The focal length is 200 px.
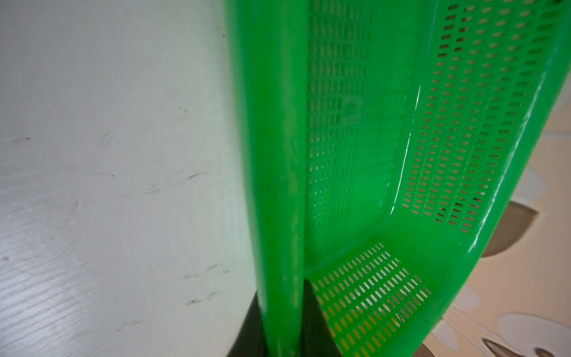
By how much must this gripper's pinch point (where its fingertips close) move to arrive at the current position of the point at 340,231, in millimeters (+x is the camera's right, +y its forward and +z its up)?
(62, 124, -3)

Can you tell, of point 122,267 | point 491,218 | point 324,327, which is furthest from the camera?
point 491,218

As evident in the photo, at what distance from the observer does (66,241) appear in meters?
0.104

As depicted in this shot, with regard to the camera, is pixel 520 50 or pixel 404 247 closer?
pixel 520 50

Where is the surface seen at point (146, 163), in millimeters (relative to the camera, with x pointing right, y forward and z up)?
(-78, 113, 8)

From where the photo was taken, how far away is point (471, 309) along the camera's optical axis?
0.294 metres

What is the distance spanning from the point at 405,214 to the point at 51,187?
32.0cm

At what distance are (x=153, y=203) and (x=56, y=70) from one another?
70 millimetres

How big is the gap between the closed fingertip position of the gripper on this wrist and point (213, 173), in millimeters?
83

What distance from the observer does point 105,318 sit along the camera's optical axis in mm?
126

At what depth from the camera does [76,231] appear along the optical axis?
0.105m

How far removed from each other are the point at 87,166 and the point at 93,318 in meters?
0.090

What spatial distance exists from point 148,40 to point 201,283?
0.153 meters

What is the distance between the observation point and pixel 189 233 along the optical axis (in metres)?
0.139

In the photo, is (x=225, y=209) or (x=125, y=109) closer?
(x=125, y=109)

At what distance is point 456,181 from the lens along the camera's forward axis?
8.92 inches

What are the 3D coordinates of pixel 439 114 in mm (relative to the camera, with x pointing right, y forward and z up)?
(173, 222, 67)

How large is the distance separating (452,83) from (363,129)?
10.5 centimetres

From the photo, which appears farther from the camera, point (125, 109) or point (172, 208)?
point (172, 208)

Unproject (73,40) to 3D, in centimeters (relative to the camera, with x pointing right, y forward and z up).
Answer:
(-9.1, 8.6, 5.6)

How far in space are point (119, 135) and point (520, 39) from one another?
0.981 feet

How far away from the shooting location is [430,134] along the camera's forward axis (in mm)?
233

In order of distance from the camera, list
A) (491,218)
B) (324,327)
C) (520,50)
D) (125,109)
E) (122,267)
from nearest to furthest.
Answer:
(324,327), (125,109), (122,267), (520,50), (491,218)

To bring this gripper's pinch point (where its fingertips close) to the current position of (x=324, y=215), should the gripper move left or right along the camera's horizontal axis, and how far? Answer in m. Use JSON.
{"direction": "right", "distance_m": 0.039}

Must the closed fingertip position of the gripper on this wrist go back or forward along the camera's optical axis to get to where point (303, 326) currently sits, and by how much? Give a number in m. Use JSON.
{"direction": "back", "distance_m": 0.026}

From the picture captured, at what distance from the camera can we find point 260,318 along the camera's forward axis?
67 mm

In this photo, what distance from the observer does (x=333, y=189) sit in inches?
7.79
